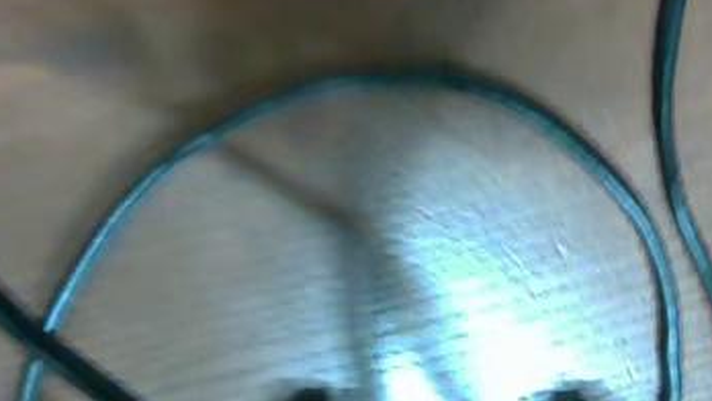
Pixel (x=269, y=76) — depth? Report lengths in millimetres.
Estimated at 155mm.
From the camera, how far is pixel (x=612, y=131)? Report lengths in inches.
I'd say 6.1in.
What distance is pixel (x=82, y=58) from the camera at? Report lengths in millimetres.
About 155mm from the camera.
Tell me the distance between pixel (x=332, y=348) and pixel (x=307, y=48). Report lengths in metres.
It comes to 0.074m.
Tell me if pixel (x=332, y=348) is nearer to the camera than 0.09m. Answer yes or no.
No
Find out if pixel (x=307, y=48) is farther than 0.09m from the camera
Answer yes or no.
Yes
